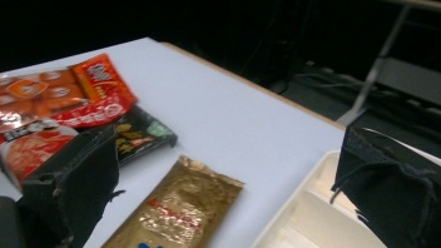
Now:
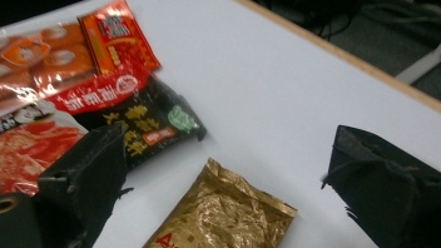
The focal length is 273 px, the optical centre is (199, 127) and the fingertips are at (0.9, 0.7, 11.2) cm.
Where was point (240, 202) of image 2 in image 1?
[205, 178]
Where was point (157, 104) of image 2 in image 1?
[138, 122]
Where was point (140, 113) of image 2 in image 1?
[126, 128]
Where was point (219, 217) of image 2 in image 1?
[190, 187]
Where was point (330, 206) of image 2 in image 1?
[269, 181]
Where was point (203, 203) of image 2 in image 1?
[178, 179]
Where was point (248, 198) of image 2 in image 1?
[210, 177]
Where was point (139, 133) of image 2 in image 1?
[127, 139]
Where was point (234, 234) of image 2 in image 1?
[202, 196]
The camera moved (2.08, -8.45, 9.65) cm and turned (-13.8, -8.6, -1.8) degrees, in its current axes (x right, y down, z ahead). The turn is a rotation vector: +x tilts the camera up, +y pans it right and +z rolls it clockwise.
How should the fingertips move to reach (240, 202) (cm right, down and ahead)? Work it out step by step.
Same point in image 1: (205, 178)
Lens distortion: small
With the camera's turn undone = (205, 178) rotated by (13.8, 8.6, 1.8) degrees = (246, 113)
Parallax in y = 113 - 202 = -89 px
Pixels from centre = 113 - 127 = -14 px
Depth = (focal length * move down - pixels from centre * move ahead) / parallax = (273 * (-8.45) - (-14) * 9.65) / (-89) = (-2306.85 - (-135.1)) / (-89) = -2171.75 / (-89) = 24.4 cm
Right of the camera = (x - centre x) * depth / focal length = (240 - 199) * 24.4 / 273 = 3.7 cm
Down from the camera = (y - centre y) * depth / focal length = (202 - 127) * 24.4 / 273 = 6.7 cm
Offset = (right, down, depth) - fingertips = (3.7, 6.7, 24.4) - (0.9, 0.7, 11.2) = (2.8, 6.0, 13.2) cm
If I closed now, would that point be between the fingertips? no
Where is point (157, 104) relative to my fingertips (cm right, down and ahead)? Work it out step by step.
Same point in image 1: (138, 122)
Lens distortion: small
With the camera's turn undone = (138, 122) rotated by (13.8, 8.6, 1.8) degrees = (180, 54)
Parallax in y = 54 - 104 = -50 px
Pixels from centre = 54 - 127 = -73 px
Depth = (focal length * move down - pixels from centre * move ahead) / parallax = (273 * (-8.45) - (-73) * 9.65) / (-50) = (-2306.85 - (-704.45)) / (-50) = -1602.4 / (-50) = 32.0 cm
Right of the camera = (x - centre x) * depth / focal length = (157 - 199) * 32.0 / 273 = -4.9 cm
Down from the camera = (y - centre y) * depth / focal length = (104 - 127) * 32.0 / 273 = -2.7 cm
Offset = (right, down, depth) - fingertips = (-4.9, -2.7, 32.0) - (0.9, 0.7, 11.2) = (-5.8, -3.4, 20.8) cm
If I closed now, would that point be between the fingertips? no
